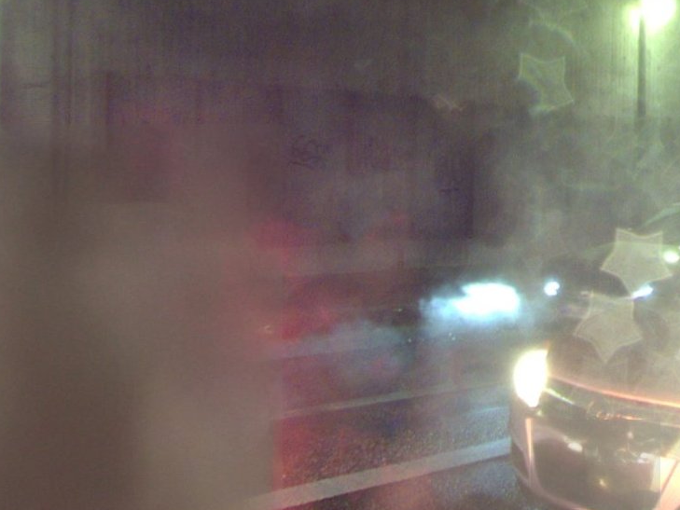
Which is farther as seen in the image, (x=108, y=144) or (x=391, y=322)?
(x=108, y=144)

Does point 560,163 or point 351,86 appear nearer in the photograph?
point 351,86

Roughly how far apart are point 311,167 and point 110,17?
3011 millimetres

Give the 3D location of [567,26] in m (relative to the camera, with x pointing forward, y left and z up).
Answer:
(14.73, -3.72, 3.62)

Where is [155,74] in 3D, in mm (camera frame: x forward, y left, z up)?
(11440, 2113, 2057)

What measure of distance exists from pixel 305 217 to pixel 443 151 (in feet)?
8.00

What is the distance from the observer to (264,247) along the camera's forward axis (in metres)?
12.3

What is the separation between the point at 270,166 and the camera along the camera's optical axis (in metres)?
12.3

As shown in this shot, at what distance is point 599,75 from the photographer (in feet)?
49.8

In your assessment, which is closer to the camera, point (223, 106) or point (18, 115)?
point (18, 115)

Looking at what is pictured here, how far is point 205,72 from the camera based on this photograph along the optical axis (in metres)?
11.7

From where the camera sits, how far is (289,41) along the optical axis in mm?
12256

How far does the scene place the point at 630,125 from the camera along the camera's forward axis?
1564cm

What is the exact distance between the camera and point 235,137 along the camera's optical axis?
12.0 m

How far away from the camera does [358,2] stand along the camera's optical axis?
1271cm

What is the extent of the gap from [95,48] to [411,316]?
4.76m

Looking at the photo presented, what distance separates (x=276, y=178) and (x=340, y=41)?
2015 mm

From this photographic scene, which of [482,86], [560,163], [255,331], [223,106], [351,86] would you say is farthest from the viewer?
[560,163]

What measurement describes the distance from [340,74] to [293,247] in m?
2.34

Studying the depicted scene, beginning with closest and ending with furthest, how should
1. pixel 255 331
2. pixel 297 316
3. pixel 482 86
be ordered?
1. pixel 255 331
2. pixel 297 316
3. pixel 482 86

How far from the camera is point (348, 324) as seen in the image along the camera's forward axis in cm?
898

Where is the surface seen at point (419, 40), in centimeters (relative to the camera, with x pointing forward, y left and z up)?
(1326, -113, 297)

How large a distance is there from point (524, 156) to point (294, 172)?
4016 mm
